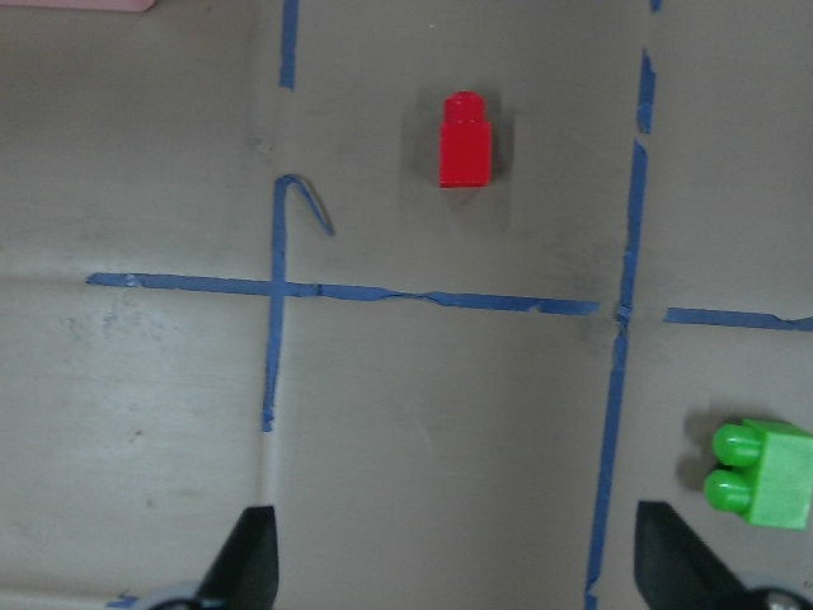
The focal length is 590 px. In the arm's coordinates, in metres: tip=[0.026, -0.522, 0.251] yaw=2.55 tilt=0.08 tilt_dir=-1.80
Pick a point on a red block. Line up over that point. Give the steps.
Red block: at (464, 130)
Where the gripper would land: (438, 374)
Gap right in the image ≈ 0.019 m
Gap up in the image ≈ 0.158 m
Image right, in the arm's axes = (cos(yaw), sin(yaw)) = (cos(2.55), sin(2.55)) = (-0.830, 0.558)
Image up, in the arm's axes = (-sin(yaw), cos(yaw)) = (-0.558, -0.830)
Move = gap right · image right + gap up · image up = 0.019 · (-0.830, 0.558) + 0.158 · (-0.558, -0.830) = (-0.104, -0.121) m
New position = tip + move = (0.026, -0.522) + (-0.104, -0.121) = (-0.078, -0.643) m
Distance to move = √((-0.104)² + (-0.121)²) = 0.160 m
Already lined up (within 0.02 m)? 0.160 ≥ 0.02, so no
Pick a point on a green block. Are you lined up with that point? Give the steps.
Green block: at (766, 488)
Where the gripper would land: (438, 374)
Gap right in the image ≈ 0.210 m
Gap up in the image ≈ -0.072 m
Image right, in the arm's axes = (cos(yaw), sin(yaw)) = (cos(2.55), sin(2.55)) = (-0.830, 0.558)
Image up, in the arm's axes = (-sin(yaw), cos(yaw)) = (-0.558, -0.830)
Move = gap right · image right + gap up · image up = 0.210 · (-0.830, 0.558) + (-0.072) · (-0.558, -0.830) = (-0.134, 0.177) m
New position = tip + move = (0.026, -0.522) + (-0.134, 0.177) = (-0.108, -0.345) m
Distance to move = √((-0.134)² + 0.177²) = 0.222 m
Lined up (within 0.02 m)? 0.222 ≥ 0.02, so no
